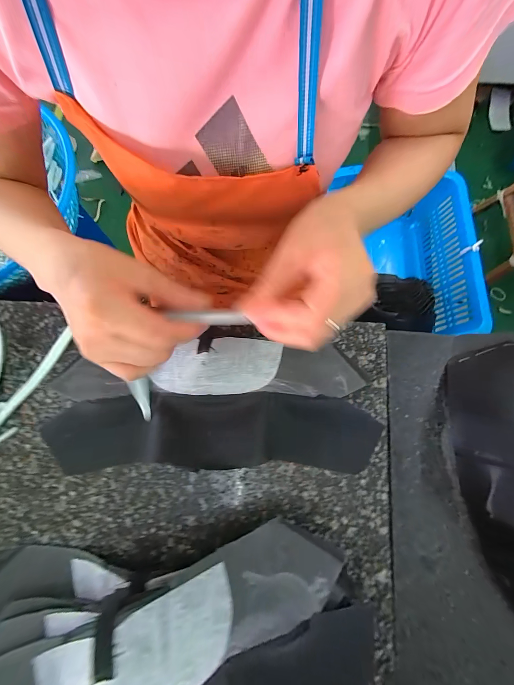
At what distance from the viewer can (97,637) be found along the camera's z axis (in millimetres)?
170

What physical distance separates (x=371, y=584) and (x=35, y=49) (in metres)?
0.473

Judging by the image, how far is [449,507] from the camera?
25.4cm

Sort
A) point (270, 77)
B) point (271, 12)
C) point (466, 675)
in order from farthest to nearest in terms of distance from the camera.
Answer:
point (466, 675) > point (270, 77) > point (271, 12)

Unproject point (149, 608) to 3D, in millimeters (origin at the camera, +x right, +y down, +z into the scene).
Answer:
(-74, 181, 179)

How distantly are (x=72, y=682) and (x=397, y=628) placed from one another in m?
0.254

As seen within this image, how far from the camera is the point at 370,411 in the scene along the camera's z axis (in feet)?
0.901

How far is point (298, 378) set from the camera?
278mm

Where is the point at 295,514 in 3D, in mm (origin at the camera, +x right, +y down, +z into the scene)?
(38, 167, 254)

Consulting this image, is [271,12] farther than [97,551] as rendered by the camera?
No

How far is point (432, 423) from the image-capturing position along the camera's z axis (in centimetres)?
27.3

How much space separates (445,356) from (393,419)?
0.301 feet

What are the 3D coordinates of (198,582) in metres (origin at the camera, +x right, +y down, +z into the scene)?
(-0.043, 0.177, 0.193)

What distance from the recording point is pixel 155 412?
0.268 m

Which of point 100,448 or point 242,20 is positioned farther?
point 100,448

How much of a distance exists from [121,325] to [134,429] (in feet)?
0.489

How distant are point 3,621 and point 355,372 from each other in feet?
1.222

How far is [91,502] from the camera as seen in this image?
0.854 ft

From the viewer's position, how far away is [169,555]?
0.248 metres

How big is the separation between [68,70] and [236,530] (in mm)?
380

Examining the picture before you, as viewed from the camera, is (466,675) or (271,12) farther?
(466,675)

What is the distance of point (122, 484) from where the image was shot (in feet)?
0.867

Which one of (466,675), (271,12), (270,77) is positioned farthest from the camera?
(466,675)
